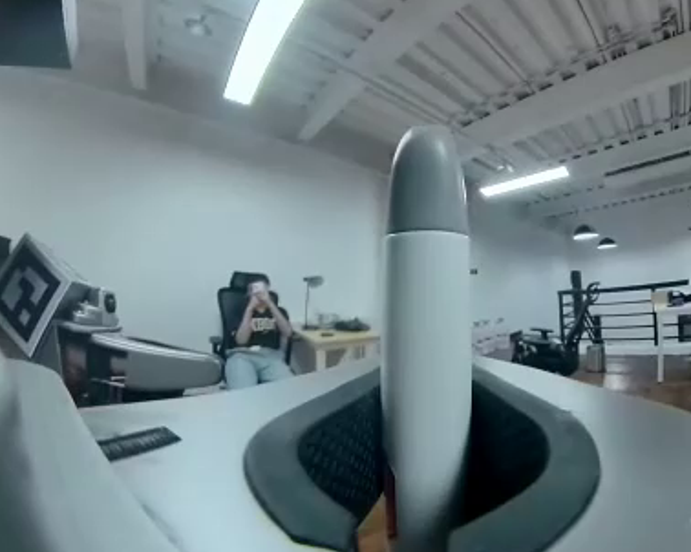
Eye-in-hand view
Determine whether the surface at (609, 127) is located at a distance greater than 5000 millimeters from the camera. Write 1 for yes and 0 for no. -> 0
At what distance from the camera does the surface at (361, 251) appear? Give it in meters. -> 3.831 meters from the camera.
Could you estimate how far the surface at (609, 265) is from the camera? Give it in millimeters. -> Around 4522 millimeters.
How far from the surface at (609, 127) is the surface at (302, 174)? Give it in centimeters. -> About 434.7 centimeters apart.
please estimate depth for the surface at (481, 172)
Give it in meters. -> About 4.356 meters.
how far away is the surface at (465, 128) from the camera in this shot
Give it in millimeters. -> The depth is 3004 millimeters.
